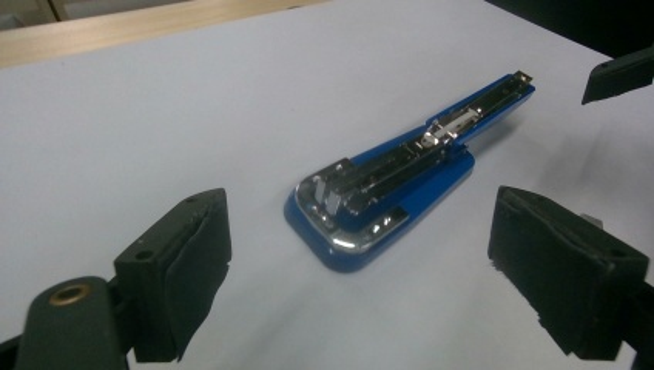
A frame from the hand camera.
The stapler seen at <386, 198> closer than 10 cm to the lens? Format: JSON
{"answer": false}
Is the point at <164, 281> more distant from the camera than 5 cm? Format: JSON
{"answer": true}
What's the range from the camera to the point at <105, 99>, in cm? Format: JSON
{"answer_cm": 22.9}
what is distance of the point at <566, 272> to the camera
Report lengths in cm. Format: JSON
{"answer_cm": 6.9}
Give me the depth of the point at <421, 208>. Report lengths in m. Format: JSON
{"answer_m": 0.196}
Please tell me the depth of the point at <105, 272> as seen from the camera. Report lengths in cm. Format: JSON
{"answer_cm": 15.5}
